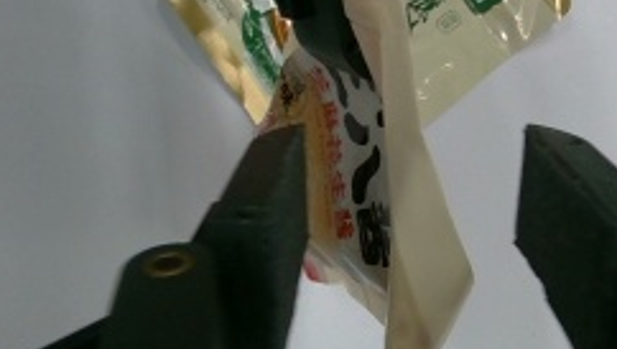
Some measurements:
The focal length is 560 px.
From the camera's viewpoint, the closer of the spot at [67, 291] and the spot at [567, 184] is the spot at [567, 184].
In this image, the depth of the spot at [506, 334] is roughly 10.3 inches.
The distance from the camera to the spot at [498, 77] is 11.1 inches.
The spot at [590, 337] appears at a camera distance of 3.1 inches.
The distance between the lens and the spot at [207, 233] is 3.1 inches.
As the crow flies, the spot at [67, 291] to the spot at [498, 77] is 8.8 inches.
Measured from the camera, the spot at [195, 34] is 9.7 inches away.
